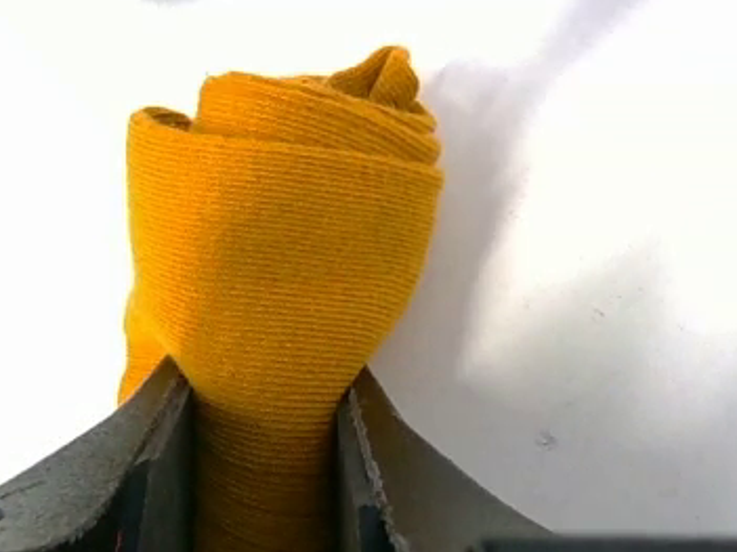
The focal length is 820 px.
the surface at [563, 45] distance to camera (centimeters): 16.8
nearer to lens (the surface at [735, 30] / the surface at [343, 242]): surface at [343, 242]
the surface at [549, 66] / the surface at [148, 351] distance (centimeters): 9.7
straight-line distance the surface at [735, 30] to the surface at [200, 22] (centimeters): 11.2
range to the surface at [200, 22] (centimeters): 18.5
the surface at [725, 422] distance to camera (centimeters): 15.0
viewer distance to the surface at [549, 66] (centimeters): 16.8
